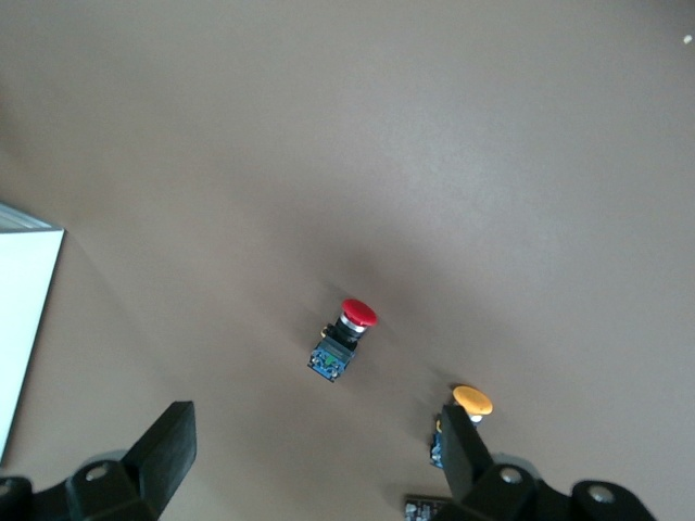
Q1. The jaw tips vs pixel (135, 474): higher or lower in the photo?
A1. Higher.

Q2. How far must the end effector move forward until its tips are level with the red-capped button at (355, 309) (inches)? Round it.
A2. About 10 inches.

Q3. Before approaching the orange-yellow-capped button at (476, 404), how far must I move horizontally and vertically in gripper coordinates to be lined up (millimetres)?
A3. Right by 132 millimetres, down by 101 millimetres.

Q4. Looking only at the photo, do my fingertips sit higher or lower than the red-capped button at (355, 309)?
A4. Lower.

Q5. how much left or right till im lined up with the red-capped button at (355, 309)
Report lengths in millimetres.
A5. Right by 18 millimetres.

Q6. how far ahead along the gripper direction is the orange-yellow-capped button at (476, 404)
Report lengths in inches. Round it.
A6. About 9 inches.

